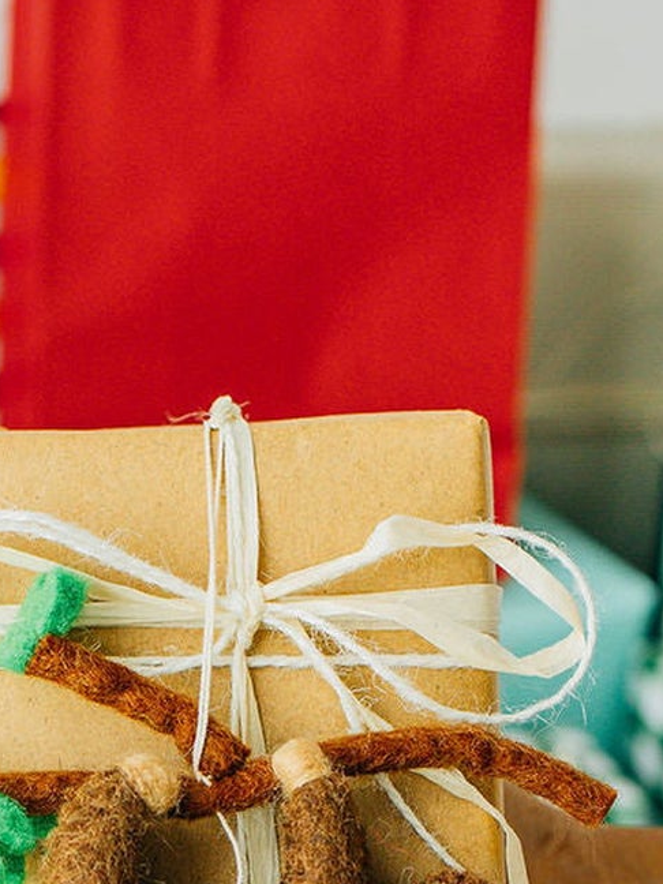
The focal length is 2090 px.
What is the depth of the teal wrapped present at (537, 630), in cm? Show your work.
Opposite edges: (525, 497), (621, 765)
Physical size ~ 17.3 cm
Size in pixels = sqrt((621 - 525)**2 + (765 - 497)**2) = 285 px
Distance from the camera = focal length * physical size / size in pixels = 2090 * 17.3 / 285 = 126.9 cm
